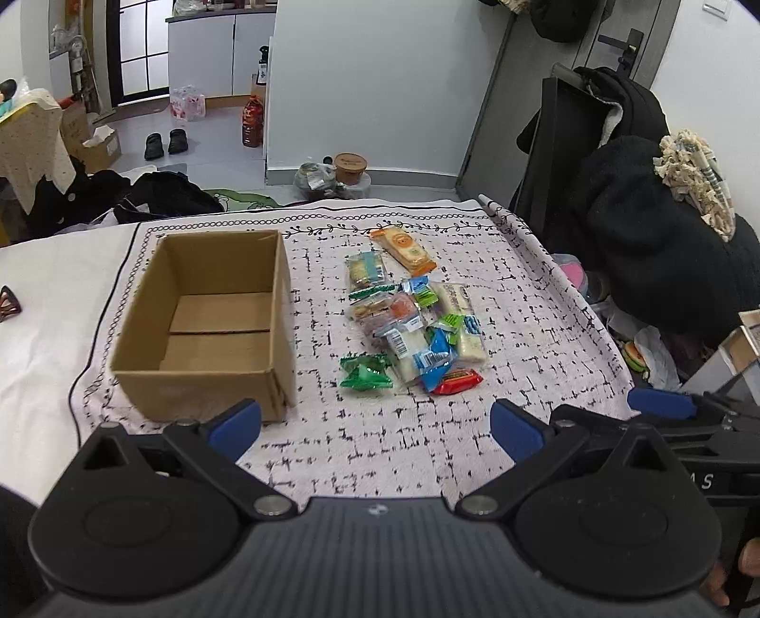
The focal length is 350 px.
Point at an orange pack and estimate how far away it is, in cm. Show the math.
Location: (404, 250)
Endpoints: (381, 228), (429, 273)
Apparent size = √((429 - 381)² + (273 - 228)²) = 66 px
Physical size ≈ 9.8 cm
Distance = focal length × physical size / apparent size = 350 × 9.8 / 66 = 52.0 cm
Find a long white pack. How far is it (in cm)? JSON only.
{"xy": [471, 347], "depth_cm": 39.7}
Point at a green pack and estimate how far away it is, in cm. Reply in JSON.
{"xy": [366, 373], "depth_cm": 34.9}
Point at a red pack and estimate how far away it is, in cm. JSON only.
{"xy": [456, 381], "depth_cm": 37.3}
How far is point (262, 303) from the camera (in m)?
0.42
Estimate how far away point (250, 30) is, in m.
1.58
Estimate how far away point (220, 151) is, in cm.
152.9
